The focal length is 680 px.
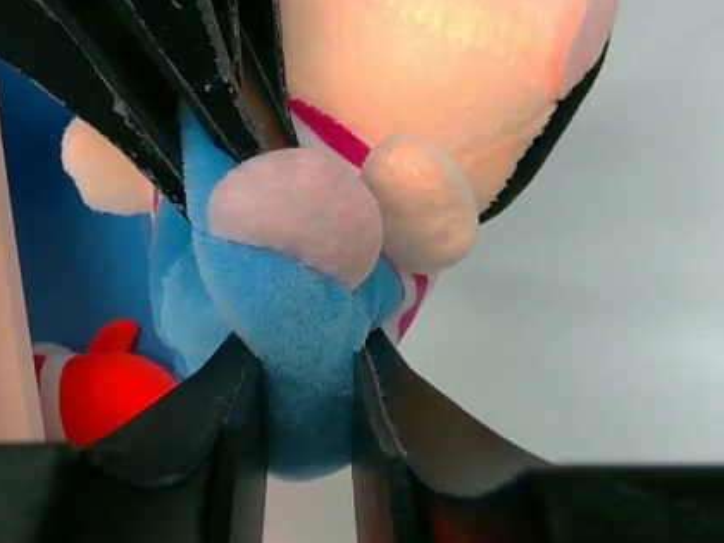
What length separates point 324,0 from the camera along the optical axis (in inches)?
5.78

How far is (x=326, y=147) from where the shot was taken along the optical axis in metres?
0.145

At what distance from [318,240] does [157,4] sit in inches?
1.75

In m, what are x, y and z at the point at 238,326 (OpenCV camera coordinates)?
(-0.021, 0.009, 0.114)

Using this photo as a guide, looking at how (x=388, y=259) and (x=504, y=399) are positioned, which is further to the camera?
(x=504, y=399)

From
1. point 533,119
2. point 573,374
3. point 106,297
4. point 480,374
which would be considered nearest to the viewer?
point 533,119

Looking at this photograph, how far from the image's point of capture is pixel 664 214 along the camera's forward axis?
0.354 metres

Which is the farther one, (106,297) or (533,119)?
(106,297)

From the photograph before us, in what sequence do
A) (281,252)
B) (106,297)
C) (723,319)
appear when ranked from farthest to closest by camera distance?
(106,297) > (723,319) > (281,252)

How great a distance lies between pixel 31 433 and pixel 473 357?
10.45 inches

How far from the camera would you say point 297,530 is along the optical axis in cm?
44.9

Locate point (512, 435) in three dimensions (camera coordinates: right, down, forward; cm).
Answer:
(8.2, 9.0, 38.3)

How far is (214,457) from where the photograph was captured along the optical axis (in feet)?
0.247

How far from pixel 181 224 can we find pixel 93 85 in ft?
0.139

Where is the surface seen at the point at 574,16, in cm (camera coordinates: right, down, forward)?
(4.7, -5.7, 15.1)

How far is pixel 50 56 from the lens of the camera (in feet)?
0.337

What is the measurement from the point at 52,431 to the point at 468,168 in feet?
1.339

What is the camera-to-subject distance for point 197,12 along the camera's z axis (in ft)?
0.334

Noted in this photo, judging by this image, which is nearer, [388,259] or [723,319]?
[388,259]

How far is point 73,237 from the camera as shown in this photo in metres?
0.592

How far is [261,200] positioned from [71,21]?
0.041 meters

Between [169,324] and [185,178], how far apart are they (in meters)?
0.039

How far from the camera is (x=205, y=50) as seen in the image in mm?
106
